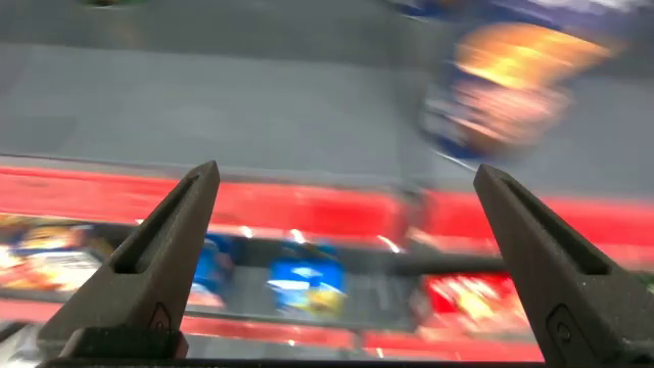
- How long would a straight line from point (x=524, y=109) to point (x=330, y=92) be, in cm? Number only.
= 15.2
- does point (x=598, y=209) sit further than 53 cm away from the lens
Return a boolean.
= False
- So is point (x=43, y=111) further from the camera than 20 cm, would you say? Return a boolean.
= True
- Where along the depth axis is point (x=330, y=92), counting from the camera, in cm? Number only.
= 29.2
